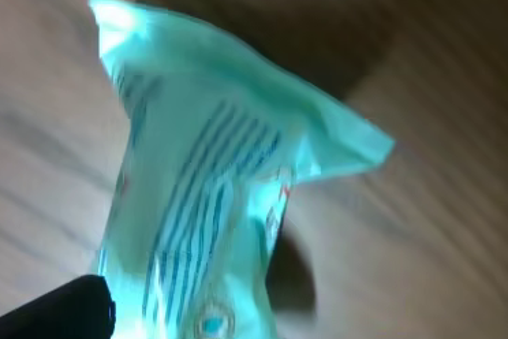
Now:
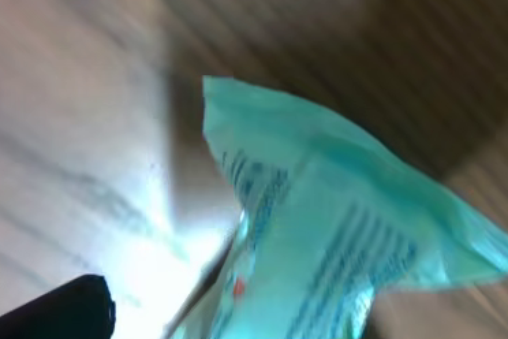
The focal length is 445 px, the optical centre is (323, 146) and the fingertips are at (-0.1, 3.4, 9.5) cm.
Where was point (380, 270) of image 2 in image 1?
[243, 157]
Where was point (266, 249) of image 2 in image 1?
[141, 143]
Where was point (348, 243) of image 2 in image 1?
[214, 133]
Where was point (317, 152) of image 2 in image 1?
[193, 61]
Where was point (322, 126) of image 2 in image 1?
[200, 40]
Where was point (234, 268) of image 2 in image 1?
[123, 170]
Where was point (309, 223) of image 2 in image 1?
[178, 118]
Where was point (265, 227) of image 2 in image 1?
[141, 125]
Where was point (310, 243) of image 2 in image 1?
[179, 135]
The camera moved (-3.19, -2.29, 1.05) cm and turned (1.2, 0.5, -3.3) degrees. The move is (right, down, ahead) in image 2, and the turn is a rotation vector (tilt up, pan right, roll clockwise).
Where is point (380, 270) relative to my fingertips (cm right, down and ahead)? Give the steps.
Match in image 1: (243, 157)
Lens distortion: small
Without the rotation = (243, 157) rotated by (-1.2, -0.5, 3.3) degrees = (238, 162)
Disparity in x = 238 - 380 = -142 px
Pixels from centre = 238 - 323 = -85 px
Depth = (focal length * move right - pixels from centre * move ahead) / disparity = (445 * (-3.19) - (-85) * 1.05) / (-142) = (-1419.55 - (-89.25)) / (-142) = -1330.3 / (-142) = 9.4 cm
Right of the camera = (x - centre x) * depth / focal length = (380 - 323) * 9.4 / 445 = 1.2 cm
Down from the camera = (y - centre y) * depth / focal length = (270 - 146) * 9.4 / 445 = 2.6 cm
Offset = (right, down, depth) - fingertips = (1.2, 2.6, 9.4) - (-0.1, 3.4, 9.5) = (1.3, -0.8, -0.1) cm
Between the fingers? yes
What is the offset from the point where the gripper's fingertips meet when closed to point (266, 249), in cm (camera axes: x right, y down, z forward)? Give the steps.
Match in image 1: (141, 143)
Lens distortion: small
Without the rotation = (141, 143) rotated by (-1.2, -0.5, 3.3) degrees = (137, 142)
Disparity in x = 137 - 266 = -129 px
Pixels from centre = 137 - 323 = -186 px
Depth = (focal length * move right - pixels from centre * move ahead) / disparity = (445 * (-3.19) - (-186) * 1.05) / (-129) = (-1419.55 - (-195.3)) / (-129) = -1224.25 / (-129) = 9.5 cm
Right of the camera = (x - centre x) * depth / focal length = (266 - 323) * 9.5 / 445 = -1.2 cm
Down from the camera = (y - centre y) * depth / focal length = (249 - 146) * 9.5 / 445 = 2.2 cm
Offset = (right, down, depth) - fingertips = (-1.2, 2.2, 9.5) - (-0.1, 3.4, 9.5) = (-1.1, -1.2, 0.0) cm
Between the fingers? maybe
